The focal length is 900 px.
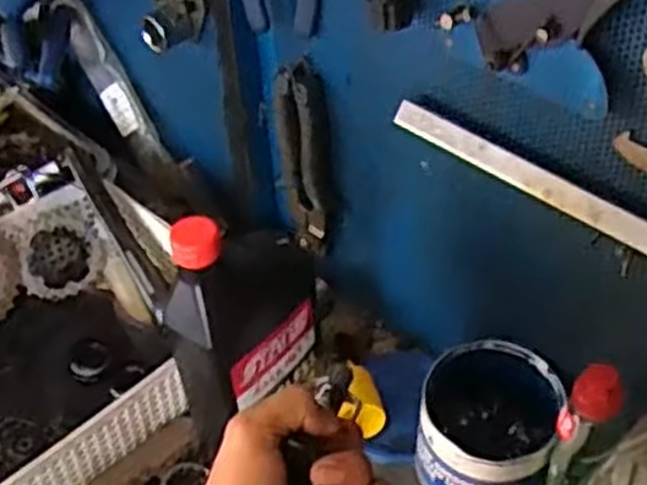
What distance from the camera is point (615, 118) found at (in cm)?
51.1

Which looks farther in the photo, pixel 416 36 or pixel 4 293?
pixel 4 293

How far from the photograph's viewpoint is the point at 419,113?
1.964 feet

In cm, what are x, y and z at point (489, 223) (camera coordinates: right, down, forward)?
(12.0, -1.4, 64.7)

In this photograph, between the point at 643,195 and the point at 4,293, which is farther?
the point at 4,293

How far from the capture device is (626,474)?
0.576m

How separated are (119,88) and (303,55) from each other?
0.959 feet

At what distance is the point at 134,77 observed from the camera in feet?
2.905

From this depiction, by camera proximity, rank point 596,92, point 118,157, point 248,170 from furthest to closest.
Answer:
point 118,157 > point 248,170 > point 596,92

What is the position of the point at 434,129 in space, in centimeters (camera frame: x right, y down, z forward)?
(7.3, -7.5, 59.5)

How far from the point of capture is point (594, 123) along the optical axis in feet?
1.687

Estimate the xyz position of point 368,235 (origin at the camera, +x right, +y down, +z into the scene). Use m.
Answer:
(0.038, -0.006, 0.771)

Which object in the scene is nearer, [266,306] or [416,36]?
[416,36]

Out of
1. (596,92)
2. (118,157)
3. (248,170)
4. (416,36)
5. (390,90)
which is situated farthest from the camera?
(118,157)

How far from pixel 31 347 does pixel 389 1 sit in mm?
455

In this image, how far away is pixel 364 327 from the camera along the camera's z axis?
0.803m

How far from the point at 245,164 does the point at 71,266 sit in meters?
0.202

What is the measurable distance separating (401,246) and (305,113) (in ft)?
0.448

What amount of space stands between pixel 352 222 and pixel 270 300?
146mm

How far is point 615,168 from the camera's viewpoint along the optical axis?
1.742 feet

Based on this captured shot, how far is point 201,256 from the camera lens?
0.545 m

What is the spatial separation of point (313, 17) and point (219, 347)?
0.245 m

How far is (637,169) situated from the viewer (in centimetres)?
51.9
